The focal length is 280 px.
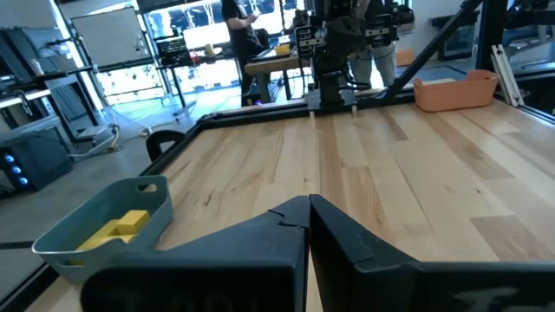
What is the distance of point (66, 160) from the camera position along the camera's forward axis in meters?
3.117

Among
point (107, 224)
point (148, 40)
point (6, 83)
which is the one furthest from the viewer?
point (148, 40)

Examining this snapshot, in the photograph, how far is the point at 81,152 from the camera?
342.0 centimetres

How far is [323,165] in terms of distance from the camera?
48.7 centimetres

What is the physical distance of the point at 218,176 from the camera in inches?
20.33

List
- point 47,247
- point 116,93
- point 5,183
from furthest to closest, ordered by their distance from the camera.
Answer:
1. point 116,93
2. point 5,183
3. point 47,247

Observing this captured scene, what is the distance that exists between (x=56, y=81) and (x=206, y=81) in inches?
75.06

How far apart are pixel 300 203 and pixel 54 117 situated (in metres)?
4.008

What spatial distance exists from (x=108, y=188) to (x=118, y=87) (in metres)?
5.077

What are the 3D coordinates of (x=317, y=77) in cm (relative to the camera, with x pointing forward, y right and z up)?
(70.4, 9.4, 20.4)

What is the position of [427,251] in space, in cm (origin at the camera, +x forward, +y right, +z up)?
(28.4, 14.9, -9.5)

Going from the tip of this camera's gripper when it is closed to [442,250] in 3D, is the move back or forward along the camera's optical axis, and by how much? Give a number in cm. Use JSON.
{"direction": "forward", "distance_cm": 17.3}

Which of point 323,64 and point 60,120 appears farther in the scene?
point 60,120

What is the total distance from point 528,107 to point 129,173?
3006mm

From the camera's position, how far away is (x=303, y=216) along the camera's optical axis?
0.278ft

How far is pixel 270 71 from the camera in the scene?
6.611 feet

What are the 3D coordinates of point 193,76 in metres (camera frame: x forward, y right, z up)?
(4.416, -1.364, 1.296)

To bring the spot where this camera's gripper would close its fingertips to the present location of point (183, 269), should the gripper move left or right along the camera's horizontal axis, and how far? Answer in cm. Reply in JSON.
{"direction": "left", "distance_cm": 2.2}

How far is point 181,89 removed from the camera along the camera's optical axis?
4500mm

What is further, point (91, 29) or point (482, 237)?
point (91, 29)

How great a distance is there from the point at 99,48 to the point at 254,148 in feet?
16.610

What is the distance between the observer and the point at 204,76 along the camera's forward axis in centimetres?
439.3

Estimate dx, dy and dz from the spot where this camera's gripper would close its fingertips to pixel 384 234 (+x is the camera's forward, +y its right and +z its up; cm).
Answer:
(20.7, 10.8, -6.6)

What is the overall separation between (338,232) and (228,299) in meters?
0.042

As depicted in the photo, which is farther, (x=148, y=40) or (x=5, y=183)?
(x=148, y=40)

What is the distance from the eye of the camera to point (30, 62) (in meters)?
3.257

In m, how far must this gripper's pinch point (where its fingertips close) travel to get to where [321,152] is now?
0.432
